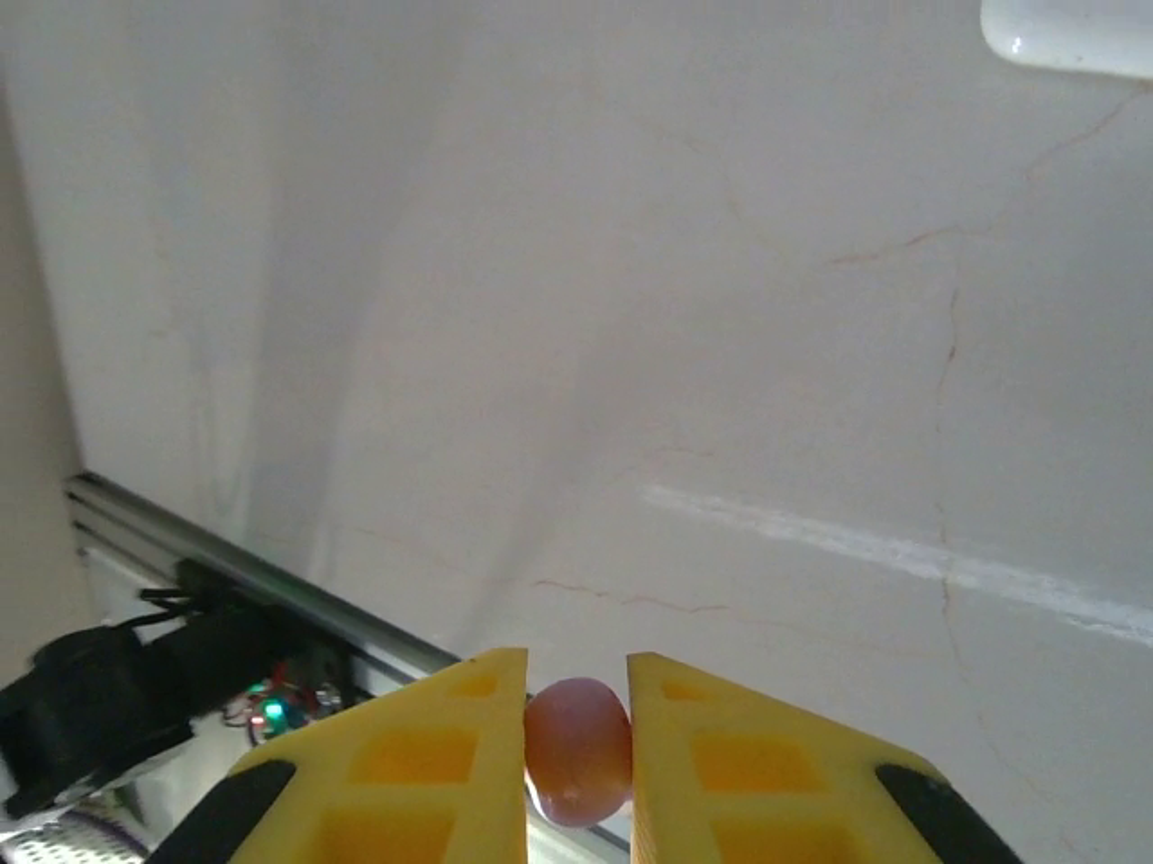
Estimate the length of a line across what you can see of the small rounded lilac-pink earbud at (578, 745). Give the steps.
True span ≈ 1.8 cm
Endpoints: (578, 677), (578, 827)
Span in pixels = 827 − 677 = 150 px
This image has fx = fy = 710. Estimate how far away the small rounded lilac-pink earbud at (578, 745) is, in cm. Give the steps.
Depth = focal length × true span / span in pixels = 710 × 1.8 / 150 = 8.5 cm
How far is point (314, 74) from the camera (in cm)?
33.1
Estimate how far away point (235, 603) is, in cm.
49.0
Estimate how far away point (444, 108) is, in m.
0.29
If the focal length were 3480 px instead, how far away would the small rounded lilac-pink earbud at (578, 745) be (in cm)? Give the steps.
Depth = focal length × true span / span in pixels = 3480 × 1.8 / 150 = 41.8 cm
